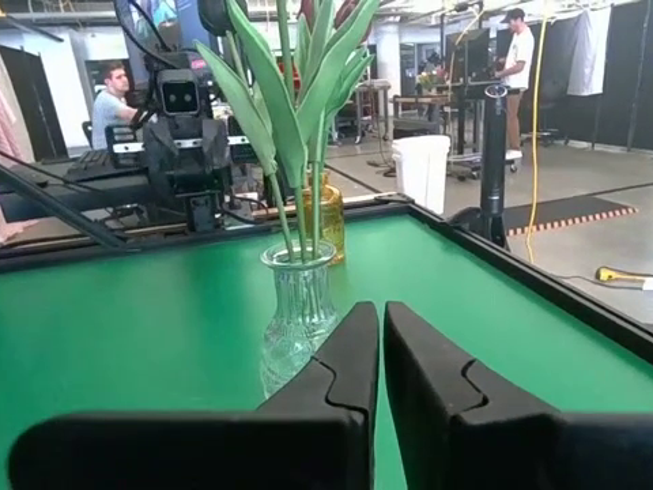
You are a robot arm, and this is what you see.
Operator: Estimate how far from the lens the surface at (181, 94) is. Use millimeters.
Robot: 558 mm
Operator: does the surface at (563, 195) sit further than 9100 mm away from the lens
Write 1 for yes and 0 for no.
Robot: 0
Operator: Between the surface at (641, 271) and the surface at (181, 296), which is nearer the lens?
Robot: the surface at (181, 296)
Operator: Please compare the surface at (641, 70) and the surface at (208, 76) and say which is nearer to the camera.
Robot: the surface at (208, 76)
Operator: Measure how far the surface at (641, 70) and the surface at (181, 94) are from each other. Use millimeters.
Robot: 6041 mm
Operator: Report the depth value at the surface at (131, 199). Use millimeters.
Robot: 1040 mm
